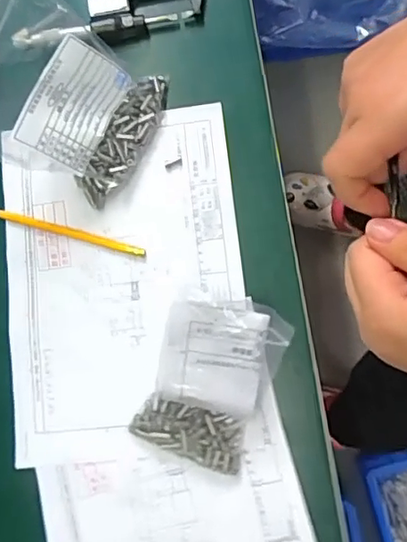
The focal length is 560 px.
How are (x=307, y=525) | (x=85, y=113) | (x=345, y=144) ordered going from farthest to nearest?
(x=307, y=525) > (x=85, y=113) > (x=345, y=144)

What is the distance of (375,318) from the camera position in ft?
0.90

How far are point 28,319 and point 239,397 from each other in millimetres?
194

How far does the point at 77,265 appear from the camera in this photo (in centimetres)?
49.7

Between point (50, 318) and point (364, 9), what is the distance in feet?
2.09

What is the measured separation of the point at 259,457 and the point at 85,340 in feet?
0.57

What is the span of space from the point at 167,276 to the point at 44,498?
210 millimetres

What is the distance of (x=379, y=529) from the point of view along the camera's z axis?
1184 mm

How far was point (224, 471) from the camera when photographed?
490 mm

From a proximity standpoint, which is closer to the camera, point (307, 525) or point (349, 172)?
point (349, 172)

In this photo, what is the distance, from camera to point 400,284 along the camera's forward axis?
0.27 m

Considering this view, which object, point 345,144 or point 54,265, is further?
point 54,265

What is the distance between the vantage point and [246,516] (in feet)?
1.62

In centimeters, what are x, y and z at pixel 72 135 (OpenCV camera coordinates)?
(-10.7, -11.1, 43.7)

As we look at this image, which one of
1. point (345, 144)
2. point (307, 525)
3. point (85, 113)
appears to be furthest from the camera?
point (307, 525)

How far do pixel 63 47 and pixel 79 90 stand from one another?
0.04m

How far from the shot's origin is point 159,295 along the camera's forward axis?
49.3cm

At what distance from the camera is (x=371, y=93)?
25.9 cm

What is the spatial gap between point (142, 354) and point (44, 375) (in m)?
0.09

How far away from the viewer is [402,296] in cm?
26.9

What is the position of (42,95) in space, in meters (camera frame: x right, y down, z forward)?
(-0.128, -0.139, 0.417)

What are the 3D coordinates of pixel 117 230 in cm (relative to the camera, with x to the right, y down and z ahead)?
(-7.8, -3.8, 49.4)
